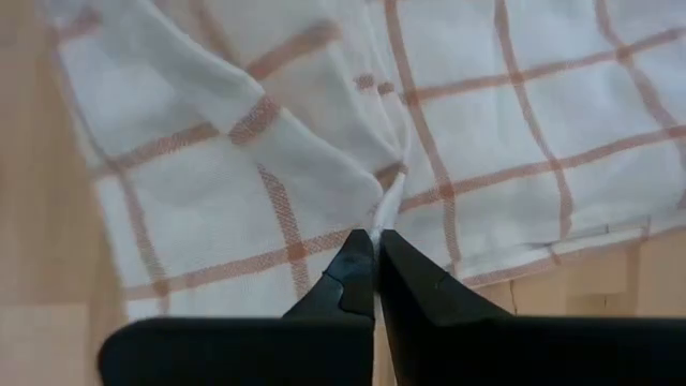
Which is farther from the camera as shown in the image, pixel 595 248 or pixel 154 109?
pixel 595 248

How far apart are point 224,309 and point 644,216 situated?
250 millimetres

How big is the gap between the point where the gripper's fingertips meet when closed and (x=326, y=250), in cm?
6.7

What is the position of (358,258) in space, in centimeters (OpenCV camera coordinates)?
(0.4, 1.5, 8.3)

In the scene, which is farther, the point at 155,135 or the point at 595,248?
the point at 595,248

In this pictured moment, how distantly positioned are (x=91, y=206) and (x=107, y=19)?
0.089 metres

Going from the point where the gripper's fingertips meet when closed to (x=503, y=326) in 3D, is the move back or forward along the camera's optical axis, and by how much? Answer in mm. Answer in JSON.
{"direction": "back", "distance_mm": 69}

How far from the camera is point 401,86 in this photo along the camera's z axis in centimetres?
17.9

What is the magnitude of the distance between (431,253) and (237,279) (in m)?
0.101

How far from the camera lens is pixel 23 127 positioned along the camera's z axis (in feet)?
0.545

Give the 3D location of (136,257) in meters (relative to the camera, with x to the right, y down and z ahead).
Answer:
(-0.098, 0.031, 0.165)

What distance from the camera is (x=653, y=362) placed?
1.37 inches

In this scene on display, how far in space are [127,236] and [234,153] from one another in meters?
0.064

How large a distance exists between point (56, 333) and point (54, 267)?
3.2 centimetres

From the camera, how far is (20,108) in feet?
0.544

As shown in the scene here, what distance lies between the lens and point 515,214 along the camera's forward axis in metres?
0.193

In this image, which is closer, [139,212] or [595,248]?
[139,212]

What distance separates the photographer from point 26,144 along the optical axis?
166 millimetres

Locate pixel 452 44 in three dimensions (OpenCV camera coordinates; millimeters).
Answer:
(60, -81, 186)

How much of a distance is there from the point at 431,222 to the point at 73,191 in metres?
0.180

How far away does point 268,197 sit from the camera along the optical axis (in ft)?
0.568

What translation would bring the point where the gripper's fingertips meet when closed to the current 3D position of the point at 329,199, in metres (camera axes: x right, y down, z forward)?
(-0.016, -0.016, 0.065)

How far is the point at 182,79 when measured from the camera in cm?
16.2

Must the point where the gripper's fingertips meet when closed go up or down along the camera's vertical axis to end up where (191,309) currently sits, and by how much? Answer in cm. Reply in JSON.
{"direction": "down", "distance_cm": 3.7}

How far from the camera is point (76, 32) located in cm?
16.3
